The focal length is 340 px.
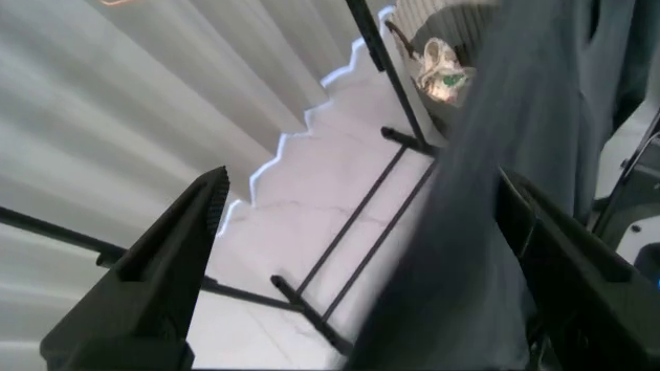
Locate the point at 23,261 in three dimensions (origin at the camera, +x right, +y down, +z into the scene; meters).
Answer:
(-0.973, 0.242, 1.074)

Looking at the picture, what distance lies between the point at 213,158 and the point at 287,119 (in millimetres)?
361

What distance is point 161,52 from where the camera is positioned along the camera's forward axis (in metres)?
1.077

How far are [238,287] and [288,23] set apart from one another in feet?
3.535

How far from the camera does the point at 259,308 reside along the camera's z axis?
128.0 cm

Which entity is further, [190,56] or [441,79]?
[190,56]

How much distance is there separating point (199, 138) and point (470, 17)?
41.53 inches

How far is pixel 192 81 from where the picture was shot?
1.180m

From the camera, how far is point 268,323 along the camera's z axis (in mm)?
1237

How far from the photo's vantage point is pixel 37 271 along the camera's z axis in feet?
3.645

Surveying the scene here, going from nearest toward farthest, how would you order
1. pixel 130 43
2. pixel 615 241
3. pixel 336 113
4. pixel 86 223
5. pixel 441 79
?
pixel 615 241, pixel 441 79, pixel 130 43, pixel 86 223, pixel 336 113

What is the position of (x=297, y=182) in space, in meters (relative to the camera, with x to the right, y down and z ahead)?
(-0.141, -0.012, 1.473)

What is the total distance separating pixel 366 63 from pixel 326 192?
666mm

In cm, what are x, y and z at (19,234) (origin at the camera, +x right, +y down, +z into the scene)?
(-94.8, 14.9, 103.2)

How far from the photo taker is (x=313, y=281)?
1.227 m

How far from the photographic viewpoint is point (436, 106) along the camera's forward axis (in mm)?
1044

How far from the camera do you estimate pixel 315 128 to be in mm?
1567

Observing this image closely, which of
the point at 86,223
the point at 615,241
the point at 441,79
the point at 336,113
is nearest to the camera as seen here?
the point at 615,241

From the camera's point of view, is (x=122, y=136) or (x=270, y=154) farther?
(x=270, y=154)

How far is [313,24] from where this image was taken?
1431 millimetres

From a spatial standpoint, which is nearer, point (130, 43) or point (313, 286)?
point (130, 43)

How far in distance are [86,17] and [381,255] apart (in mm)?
1114

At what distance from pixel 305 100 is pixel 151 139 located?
67.5cm
